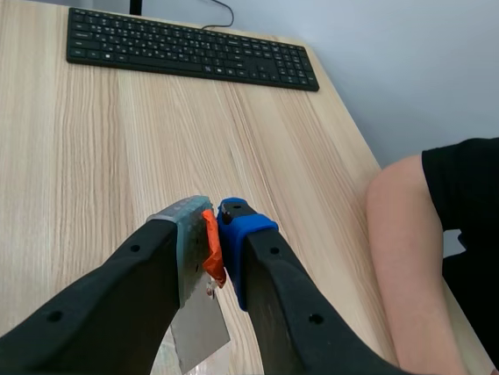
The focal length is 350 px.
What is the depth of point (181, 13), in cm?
80.5
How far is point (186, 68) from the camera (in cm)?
53.6
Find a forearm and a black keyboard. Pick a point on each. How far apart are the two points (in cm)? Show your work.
Forearm: at (409, 284), depth ~ 38.1 cm
Black keyboard: at (191, 47), depth ~ 56.3 cm
Difference in the image plane ~ 44.1 cm
Depth difference = 56.3 - 38.1 = 18.2 cm
Total distance = sqrt(difference in the image plane**2 + depth difference**2) = sqrt(44.1**2 + 18.2**2) = 47.7 cm
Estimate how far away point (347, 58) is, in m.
0.69
